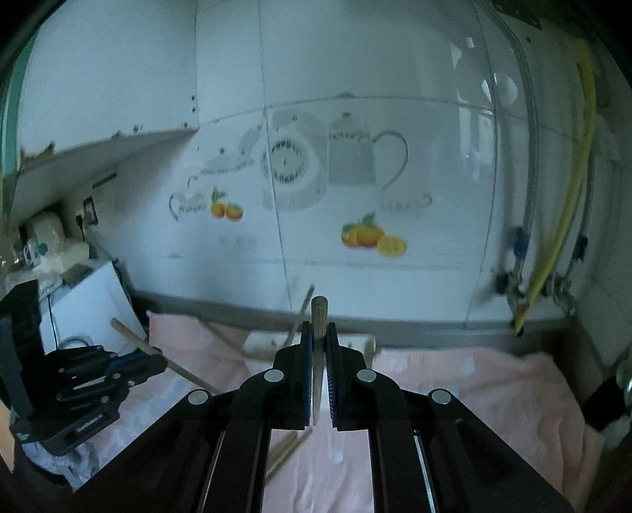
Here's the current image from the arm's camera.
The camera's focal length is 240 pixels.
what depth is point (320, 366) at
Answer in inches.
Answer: 4.5
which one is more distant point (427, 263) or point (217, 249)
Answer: point (217, 249)
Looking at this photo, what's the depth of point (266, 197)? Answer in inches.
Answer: 14.3
